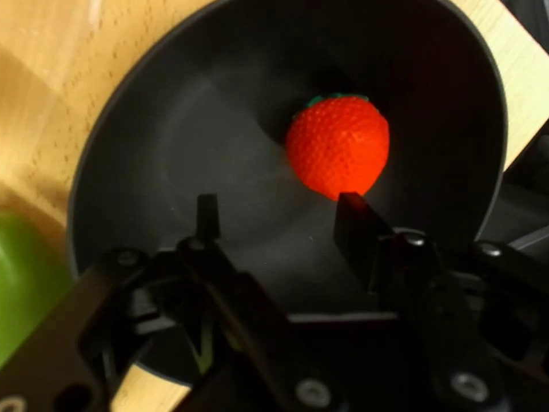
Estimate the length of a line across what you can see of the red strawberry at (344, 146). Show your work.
Real size ≈ 4.2 cm
Edges: (289, 159), (388, 137)
Size in pixels = √((388 - 289)² + (159 - 137)²) = 101 px
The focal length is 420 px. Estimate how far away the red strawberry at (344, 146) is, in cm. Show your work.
Distance from the camera = focal length · real size / size in pixels = 420 · 4.2 / 101 = 17.5 cm
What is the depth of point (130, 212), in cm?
18.2
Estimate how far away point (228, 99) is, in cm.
18.9
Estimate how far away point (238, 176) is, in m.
0.21
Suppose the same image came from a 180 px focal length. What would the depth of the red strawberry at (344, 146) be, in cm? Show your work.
Distance from the camera = focal length · real size / size in pixels = 180 · 4.2 / 101 = 7.5 cm
